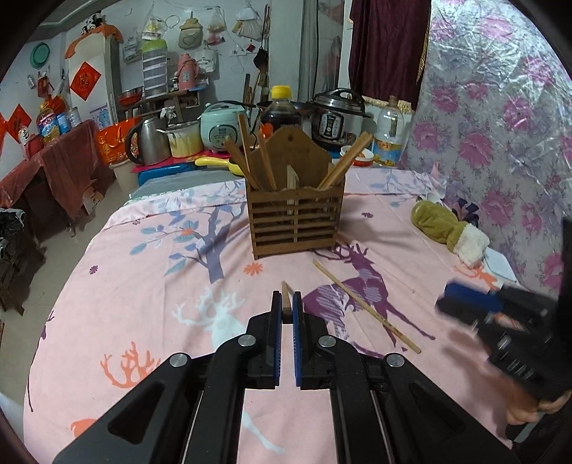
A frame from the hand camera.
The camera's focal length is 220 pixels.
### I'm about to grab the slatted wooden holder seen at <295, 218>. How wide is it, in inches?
Approx. 5.7 in

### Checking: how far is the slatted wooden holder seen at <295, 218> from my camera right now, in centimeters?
Approx. 33.1 cm

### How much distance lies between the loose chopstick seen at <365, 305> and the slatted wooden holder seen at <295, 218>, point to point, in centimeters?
Approx. 16.4 cm

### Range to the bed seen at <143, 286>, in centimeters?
Approx. 29.3 cm

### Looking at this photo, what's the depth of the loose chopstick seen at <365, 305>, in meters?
Approx. 0.282 m

